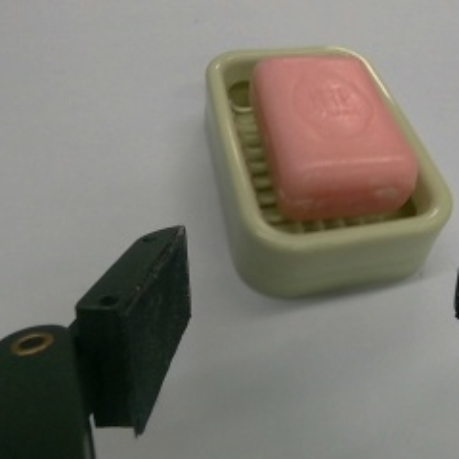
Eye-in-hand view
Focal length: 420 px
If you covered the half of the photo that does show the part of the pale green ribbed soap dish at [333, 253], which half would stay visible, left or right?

left

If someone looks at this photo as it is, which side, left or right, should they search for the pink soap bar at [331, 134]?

right

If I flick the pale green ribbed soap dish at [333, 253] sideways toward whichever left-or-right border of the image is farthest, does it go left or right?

left

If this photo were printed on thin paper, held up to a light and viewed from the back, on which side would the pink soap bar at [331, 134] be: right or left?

left

